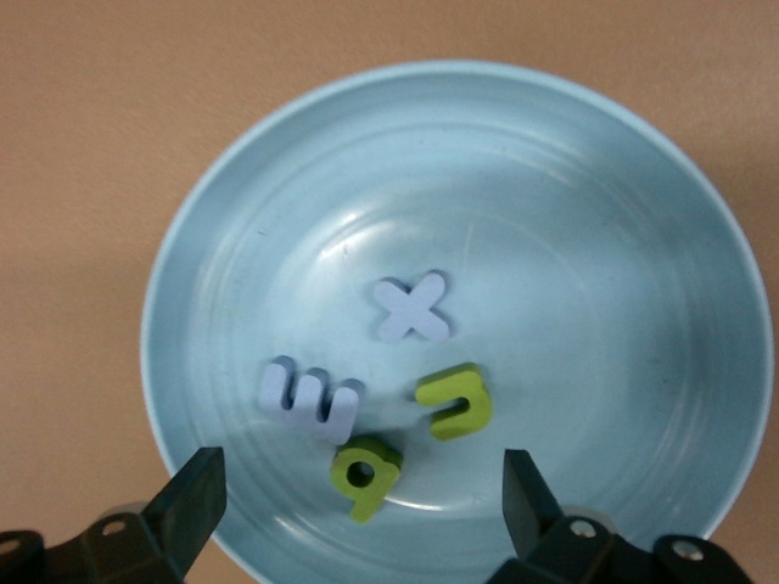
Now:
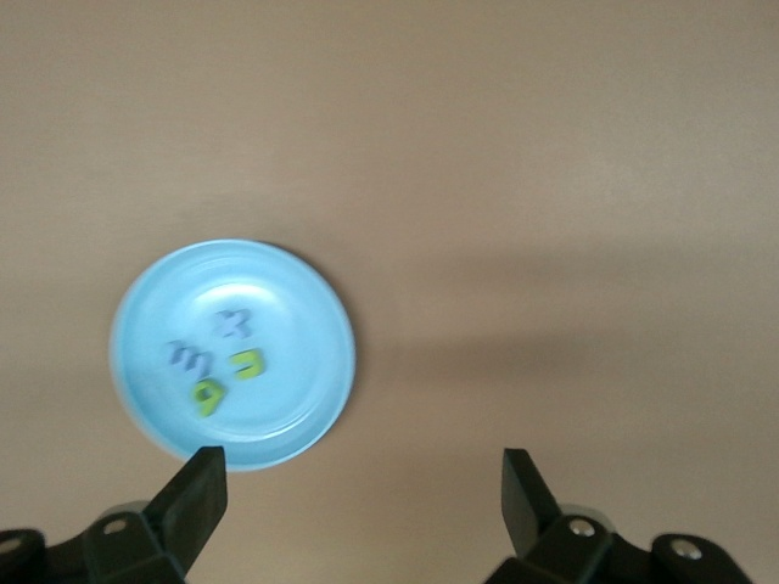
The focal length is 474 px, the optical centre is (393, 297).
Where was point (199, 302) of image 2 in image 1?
[328, 259]
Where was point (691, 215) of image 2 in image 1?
out of view
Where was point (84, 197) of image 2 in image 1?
[40, 32]
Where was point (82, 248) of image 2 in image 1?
[58, 161]
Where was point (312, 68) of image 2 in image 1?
out of view
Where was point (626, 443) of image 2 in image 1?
out of view
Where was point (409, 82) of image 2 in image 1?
out of view
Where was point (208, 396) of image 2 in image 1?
[368, 471]
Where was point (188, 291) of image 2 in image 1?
[301, 234]
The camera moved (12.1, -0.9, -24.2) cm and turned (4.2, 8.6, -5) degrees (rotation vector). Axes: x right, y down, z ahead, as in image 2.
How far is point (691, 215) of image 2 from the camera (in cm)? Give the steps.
Same point in image 1: out of view, so can't triangulate
Depth ≈ 41.5 cm
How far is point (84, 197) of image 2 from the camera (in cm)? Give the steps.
Same point in image 1: (40, 32)
Lens distortion: small
Without the rotation = (40, 32) rotated by (-4.2, -8.6, 5) degrees = (-39, 10)
Disparity in y = 10 - 197 = -187 px
Pixels from centre = 10 - 297 = -287 px
Depth = (focal length × move down - pixels from centre × move ahead) / disparity = (474 × (-0.9) - (-287) × (-24.2)) / (-187) = (-426.6 - 6945.4) / (-187) = -7372 / (-187) = 39.4 cm
